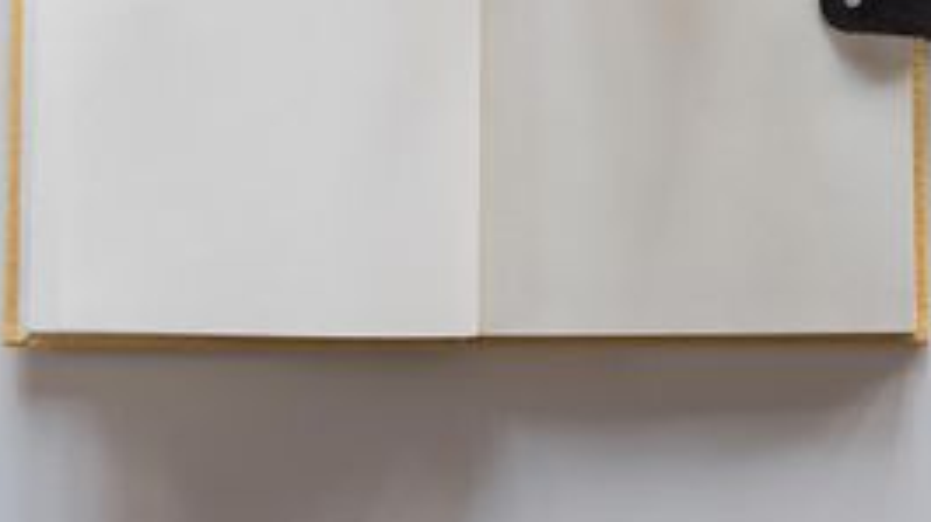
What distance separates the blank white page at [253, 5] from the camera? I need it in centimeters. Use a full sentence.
From the lens, the blank white page at [253, 5] is about 74.5 centimeters away.
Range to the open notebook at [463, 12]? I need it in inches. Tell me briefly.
The open notebook at [463, 12] sits 29.6 inches from the camera.
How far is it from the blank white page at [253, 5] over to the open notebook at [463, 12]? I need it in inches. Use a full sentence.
The segment joining the blank white page at [253, 5] and the open notebook at [463, 12] has a length of 2.6 inches.
